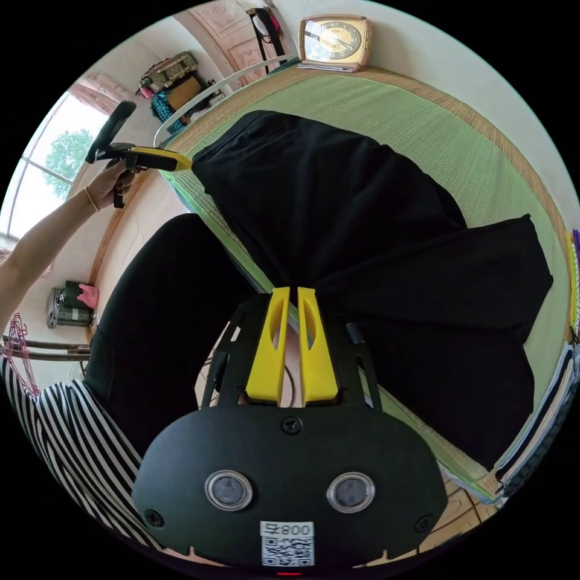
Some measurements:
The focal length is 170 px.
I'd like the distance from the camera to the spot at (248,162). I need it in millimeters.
Roughly 205 millimeters from the viewpoint.

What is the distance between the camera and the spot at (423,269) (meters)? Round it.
Somewhere near 0.14 meters.

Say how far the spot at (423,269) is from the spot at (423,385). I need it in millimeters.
119 millimeters or so.

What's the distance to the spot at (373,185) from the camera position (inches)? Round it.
Estimated at 6 inches.

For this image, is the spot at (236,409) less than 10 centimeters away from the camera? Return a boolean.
True

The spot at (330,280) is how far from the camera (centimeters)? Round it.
The depth is 17 centimeters.

